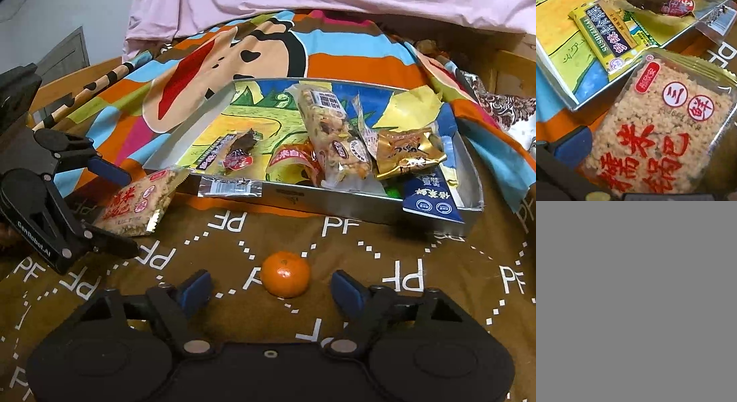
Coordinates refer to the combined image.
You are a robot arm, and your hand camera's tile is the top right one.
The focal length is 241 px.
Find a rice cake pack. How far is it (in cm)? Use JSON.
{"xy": [664, 130], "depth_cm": 14.1}
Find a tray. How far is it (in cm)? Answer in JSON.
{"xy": [537, 36], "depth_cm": 22.9}
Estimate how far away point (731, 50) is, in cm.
21.4
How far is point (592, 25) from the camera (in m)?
0.220
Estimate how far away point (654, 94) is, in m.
0.150
